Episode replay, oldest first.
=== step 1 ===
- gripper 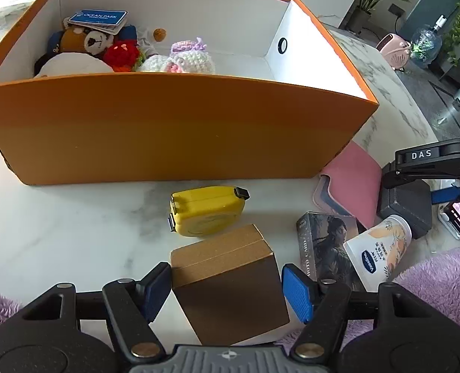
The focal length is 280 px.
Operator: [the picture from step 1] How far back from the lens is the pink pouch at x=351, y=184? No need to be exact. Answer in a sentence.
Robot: The depth is 28 cm.
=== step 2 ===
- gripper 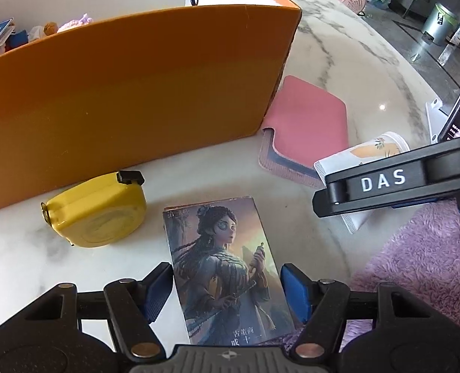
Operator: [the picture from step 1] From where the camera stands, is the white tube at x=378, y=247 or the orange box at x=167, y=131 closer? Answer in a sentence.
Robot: The orange box sits closer.
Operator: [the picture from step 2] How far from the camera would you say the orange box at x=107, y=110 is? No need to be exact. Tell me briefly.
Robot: Estimated at 14 cm.
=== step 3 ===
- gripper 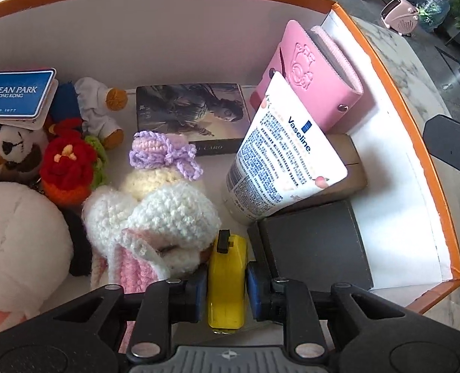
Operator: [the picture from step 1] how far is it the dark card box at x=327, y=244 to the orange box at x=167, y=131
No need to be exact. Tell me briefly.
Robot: Around 16 cm.
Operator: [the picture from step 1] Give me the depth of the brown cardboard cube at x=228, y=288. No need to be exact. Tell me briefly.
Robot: 13 cm from the camera.
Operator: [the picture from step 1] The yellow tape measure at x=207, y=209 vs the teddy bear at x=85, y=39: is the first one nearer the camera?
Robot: yes
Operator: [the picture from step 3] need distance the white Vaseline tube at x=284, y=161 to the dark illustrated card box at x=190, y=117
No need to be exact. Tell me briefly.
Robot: Roughly 10 cm in a straight line.
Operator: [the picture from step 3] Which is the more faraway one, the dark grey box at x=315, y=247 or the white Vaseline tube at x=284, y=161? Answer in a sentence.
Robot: That's the dark grey box.
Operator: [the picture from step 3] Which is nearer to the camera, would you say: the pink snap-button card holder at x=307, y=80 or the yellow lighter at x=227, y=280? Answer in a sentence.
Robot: It looks like the yellow lighter is nearer.
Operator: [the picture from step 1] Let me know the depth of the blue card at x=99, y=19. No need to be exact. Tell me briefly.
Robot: Looks like 23 cm.
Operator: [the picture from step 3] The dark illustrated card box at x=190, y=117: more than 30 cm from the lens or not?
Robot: no
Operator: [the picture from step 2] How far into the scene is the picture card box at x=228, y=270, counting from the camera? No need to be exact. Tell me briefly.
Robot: 14 cm or so.
